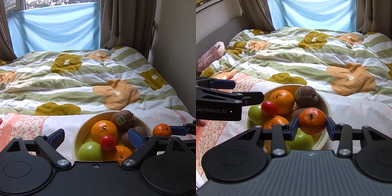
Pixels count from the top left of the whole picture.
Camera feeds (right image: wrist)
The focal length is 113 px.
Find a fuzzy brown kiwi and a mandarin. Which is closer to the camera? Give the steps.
Fuzzy brown kiwi: pixel (306, 96), depth: about 23.2 cm
Mandarin: pixel (311, 121), depth: about 12.5 cm
Comparison: 12.5 < 23.2
Answer: mandarin
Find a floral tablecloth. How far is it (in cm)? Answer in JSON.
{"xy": [362, 111], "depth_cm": 25.2}
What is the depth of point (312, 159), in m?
0.052
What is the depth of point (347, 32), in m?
1.012
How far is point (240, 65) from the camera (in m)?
0.841
